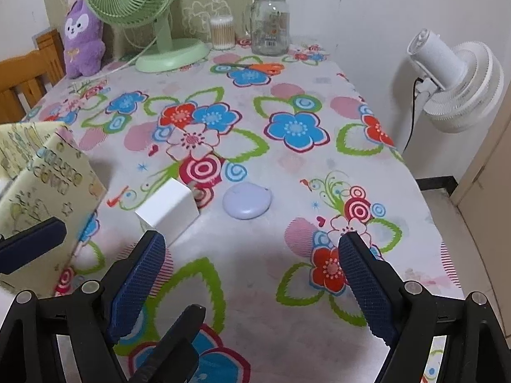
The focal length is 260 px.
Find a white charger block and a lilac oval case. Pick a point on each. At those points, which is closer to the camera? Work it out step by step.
White charger block: at (168, 212), depth ≈ 19.1 cm
Lilac oval case: at (244, 201), depth ≈ 23.2 cm
Comparison: 19.1 < 23.2
Answer: white charger block
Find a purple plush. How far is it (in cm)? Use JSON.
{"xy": [83, 30], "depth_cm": 46.0}
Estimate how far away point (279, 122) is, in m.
0.328
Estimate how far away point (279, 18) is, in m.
0.450
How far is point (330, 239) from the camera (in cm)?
20.6
